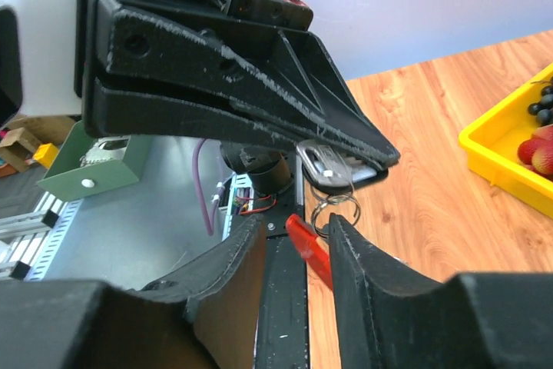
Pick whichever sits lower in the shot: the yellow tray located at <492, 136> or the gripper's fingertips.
the gripper's fingertips
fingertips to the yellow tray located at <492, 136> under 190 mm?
no
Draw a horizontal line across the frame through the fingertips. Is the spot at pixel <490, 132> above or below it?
above
